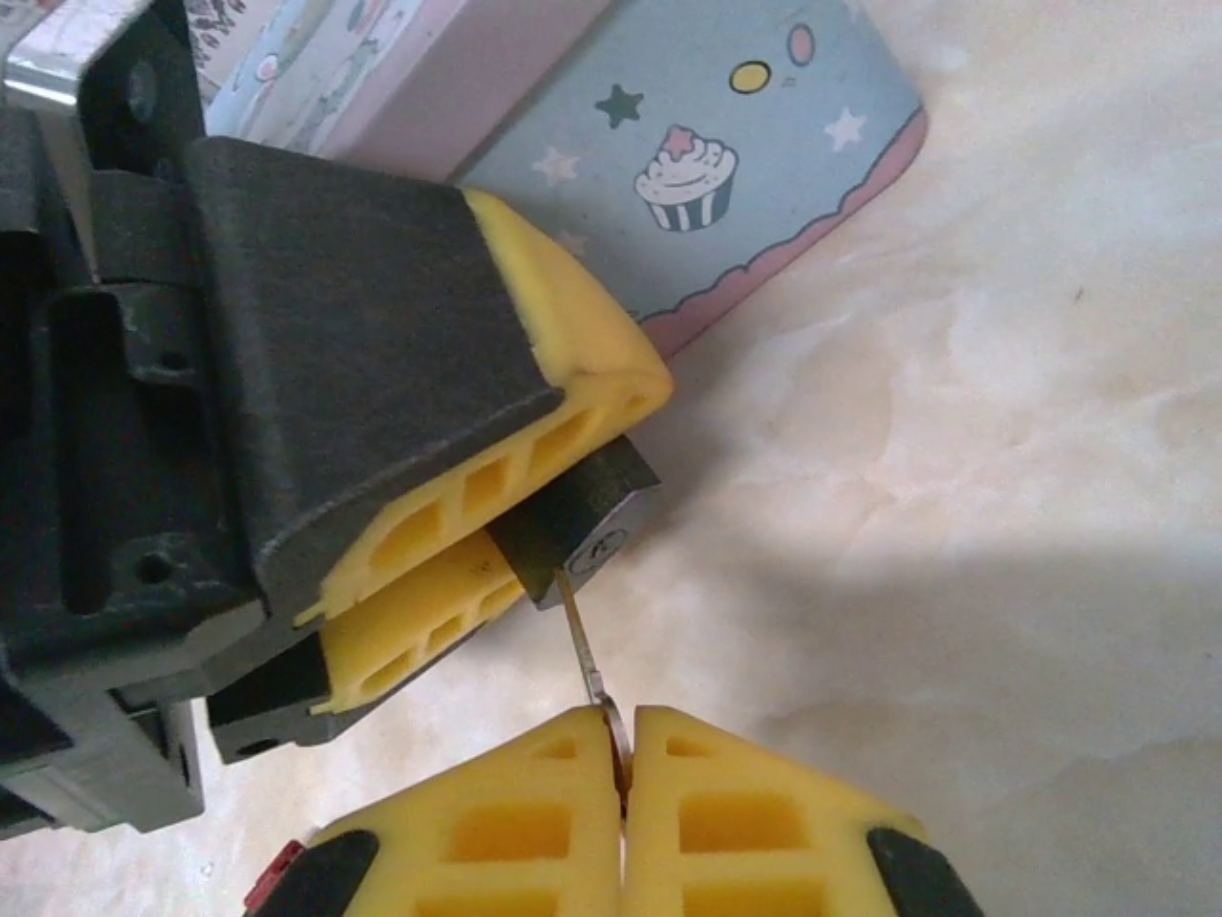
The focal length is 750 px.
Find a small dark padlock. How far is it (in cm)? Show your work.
Location: (602, 514)
Edge pixels: (514, 571), (654, 474)
Size in the image = sqrt((654 - 514)^2 + (571 - 474)^2) = 170 px
Physical size: about 2.8 cm
Depth = focal length * physical size / size in the image = 750 * 2.8 / 170 = 12.4 cm
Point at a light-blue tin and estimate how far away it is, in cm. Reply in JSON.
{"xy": [743, 132], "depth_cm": 11.9}
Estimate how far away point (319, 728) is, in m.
0.116
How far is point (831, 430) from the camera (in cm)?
12.3
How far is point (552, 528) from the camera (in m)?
0.117
